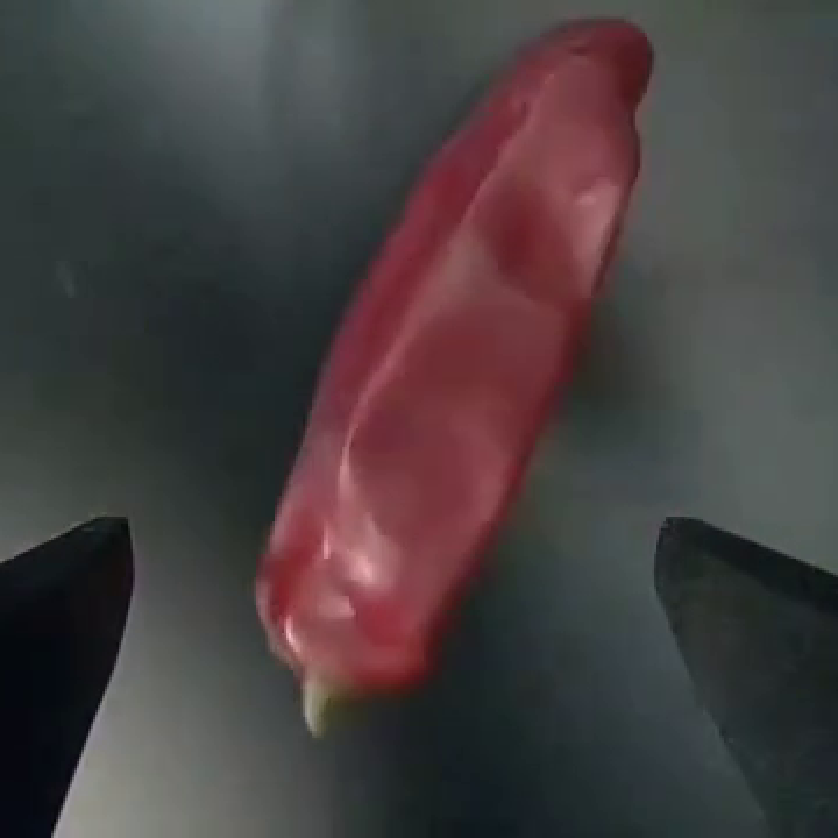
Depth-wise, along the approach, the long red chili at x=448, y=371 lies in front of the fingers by two centimetres.
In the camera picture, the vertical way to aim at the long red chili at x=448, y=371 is up.
